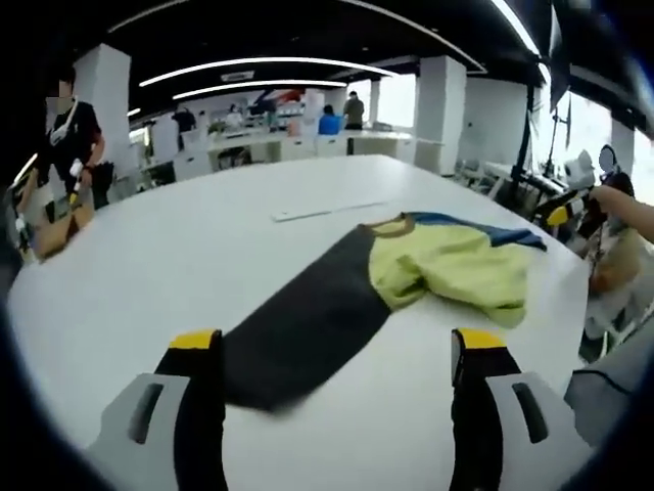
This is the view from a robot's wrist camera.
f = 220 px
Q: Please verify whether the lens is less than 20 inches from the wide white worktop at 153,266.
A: yep
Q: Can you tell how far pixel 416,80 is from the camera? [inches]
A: 155.1 inches
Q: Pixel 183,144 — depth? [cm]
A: 162.6 centimeters
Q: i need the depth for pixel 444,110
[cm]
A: 325.1 centimeters
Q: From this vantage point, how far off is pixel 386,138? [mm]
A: 2735 millimeters
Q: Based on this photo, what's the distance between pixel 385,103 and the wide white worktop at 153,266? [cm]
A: 633.8 centimeters
